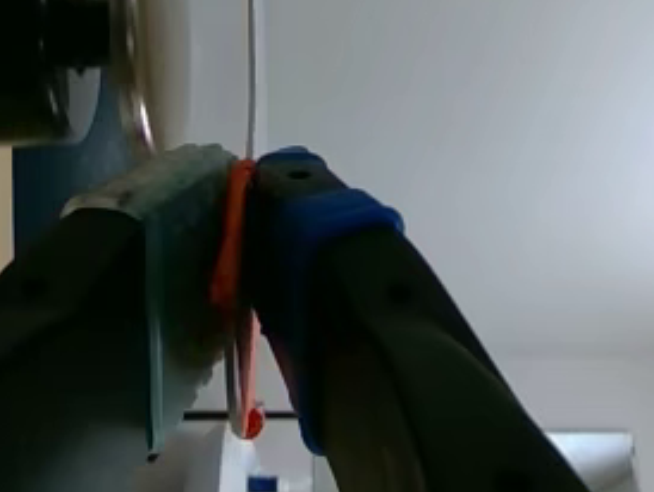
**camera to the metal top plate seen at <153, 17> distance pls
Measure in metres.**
about 0.143 metres

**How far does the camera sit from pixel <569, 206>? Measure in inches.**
about 76.7 inches

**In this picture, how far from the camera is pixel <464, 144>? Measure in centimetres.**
about 175.5 centimetres

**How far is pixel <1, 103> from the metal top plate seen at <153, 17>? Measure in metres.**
about 0.026 metres

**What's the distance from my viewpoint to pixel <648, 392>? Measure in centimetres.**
about 269.2 centimetres

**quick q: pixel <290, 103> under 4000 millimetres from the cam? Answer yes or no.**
yes

